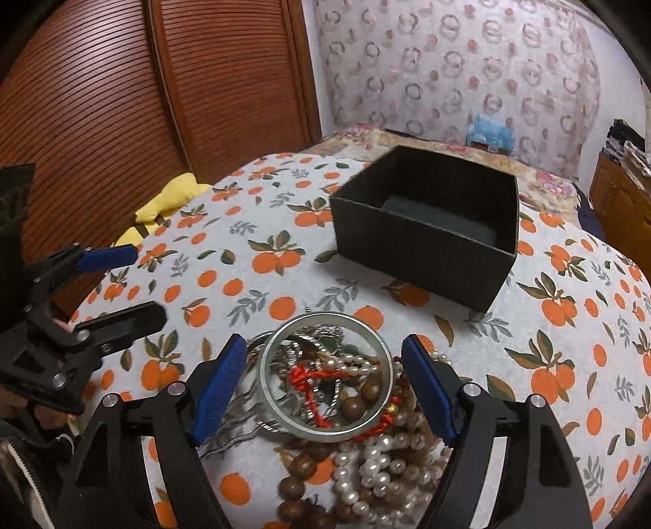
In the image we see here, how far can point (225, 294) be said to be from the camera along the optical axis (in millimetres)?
197

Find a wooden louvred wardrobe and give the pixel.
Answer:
[163, 81]

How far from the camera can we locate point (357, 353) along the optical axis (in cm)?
14.5

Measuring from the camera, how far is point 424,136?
1705 mm

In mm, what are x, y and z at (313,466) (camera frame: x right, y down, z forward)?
(-6, 94, 97)

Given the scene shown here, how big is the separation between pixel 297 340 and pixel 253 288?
79 mm

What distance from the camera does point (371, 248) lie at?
176 millimetres

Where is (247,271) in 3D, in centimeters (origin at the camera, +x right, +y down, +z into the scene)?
(-6.7, -0.3, 21.2)

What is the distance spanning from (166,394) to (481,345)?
0.170 m

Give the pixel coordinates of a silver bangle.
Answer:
(326, 431)

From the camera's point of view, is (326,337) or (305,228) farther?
(305,228)

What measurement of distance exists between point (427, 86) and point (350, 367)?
2092 millimetres

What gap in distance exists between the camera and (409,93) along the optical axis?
1506 millimetres

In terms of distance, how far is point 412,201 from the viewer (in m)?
0.248

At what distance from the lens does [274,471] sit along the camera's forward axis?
4.03 inches

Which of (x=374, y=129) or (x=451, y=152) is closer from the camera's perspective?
(x=451, y=152)

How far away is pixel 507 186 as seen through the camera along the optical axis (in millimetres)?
174

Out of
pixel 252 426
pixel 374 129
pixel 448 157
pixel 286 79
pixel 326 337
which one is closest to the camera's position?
pixel 252 426

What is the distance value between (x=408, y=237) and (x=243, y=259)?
0.486 feet
